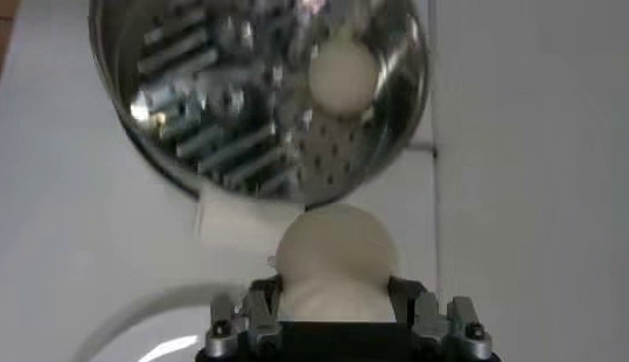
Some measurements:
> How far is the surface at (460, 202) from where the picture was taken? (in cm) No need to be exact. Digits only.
55
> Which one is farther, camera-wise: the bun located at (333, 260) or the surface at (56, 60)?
surface at (56, 60)
